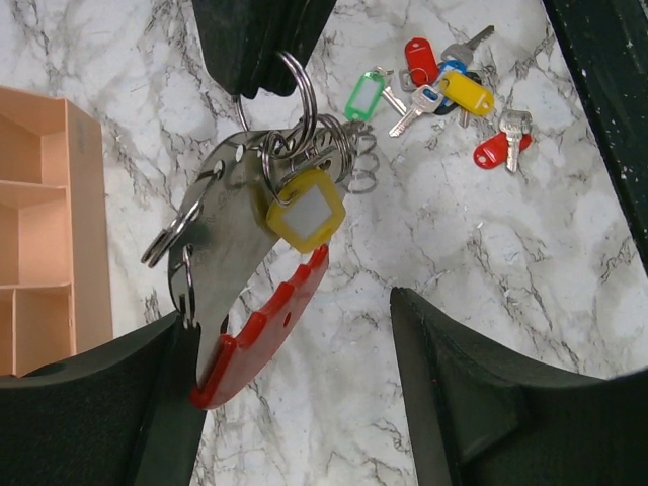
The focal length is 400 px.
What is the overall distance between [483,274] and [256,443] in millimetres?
213

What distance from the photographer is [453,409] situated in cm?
8.2

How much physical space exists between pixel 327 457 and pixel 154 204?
0.252m

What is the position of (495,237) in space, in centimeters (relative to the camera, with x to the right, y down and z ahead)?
(12.9, -0.8, 30.4)

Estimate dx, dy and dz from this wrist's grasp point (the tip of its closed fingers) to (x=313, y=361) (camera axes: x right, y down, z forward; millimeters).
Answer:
(-4, 68, 154)

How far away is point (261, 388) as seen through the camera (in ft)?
0.998

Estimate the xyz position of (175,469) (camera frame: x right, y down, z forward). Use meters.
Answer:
(-0.038, 0.055, 0.098)

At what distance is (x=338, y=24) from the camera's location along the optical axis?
36.1 centimetres

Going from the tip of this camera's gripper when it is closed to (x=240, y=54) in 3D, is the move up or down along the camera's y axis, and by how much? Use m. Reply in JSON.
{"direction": "up", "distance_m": 0.054}

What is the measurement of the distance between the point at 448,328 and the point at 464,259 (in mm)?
216

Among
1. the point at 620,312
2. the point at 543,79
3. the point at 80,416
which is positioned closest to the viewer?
the point at 80,416

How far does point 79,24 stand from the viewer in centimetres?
40.2

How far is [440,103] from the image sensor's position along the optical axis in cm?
32.8

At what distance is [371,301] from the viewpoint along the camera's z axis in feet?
1.006

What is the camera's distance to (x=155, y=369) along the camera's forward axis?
86 mm

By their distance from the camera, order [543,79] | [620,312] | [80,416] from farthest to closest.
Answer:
[543,79]
[620,312]
[80,416]

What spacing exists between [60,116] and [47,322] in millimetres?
185

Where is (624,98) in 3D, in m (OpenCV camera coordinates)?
(0.237, -0.119, 0.313)

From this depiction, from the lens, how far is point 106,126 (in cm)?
37.2

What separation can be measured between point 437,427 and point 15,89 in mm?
395

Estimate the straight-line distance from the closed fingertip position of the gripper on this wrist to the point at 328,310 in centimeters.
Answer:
16.3

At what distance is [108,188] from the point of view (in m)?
0.358

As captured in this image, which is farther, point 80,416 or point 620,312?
point 620,312

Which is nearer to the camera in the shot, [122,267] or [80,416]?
[80,416]

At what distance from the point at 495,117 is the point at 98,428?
34.1cm

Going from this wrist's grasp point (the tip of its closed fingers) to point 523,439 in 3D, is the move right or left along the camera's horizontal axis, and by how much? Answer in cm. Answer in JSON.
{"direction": "right", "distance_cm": 3.5}
